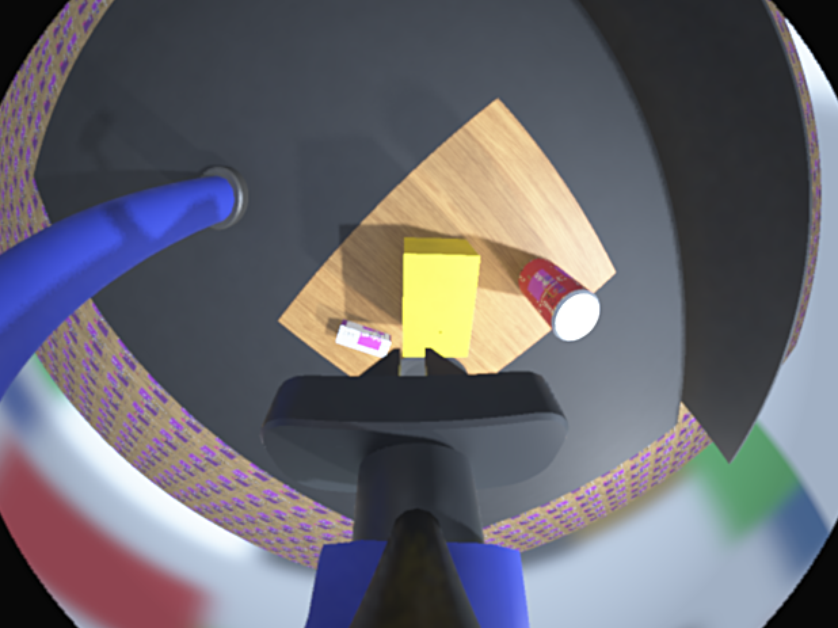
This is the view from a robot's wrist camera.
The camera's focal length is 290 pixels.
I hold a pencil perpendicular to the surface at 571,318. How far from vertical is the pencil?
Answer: 0 deg
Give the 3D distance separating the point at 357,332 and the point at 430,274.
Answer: 15.8 cm
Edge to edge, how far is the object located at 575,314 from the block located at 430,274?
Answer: 8.2 cm
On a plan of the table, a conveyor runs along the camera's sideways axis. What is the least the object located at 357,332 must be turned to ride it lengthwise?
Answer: 22 deg
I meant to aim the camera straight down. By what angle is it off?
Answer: 28 deg
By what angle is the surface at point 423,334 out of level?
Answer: 0 deg
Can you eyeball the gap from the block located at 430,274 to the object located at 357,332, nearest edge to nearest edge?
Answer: 2.4 cm
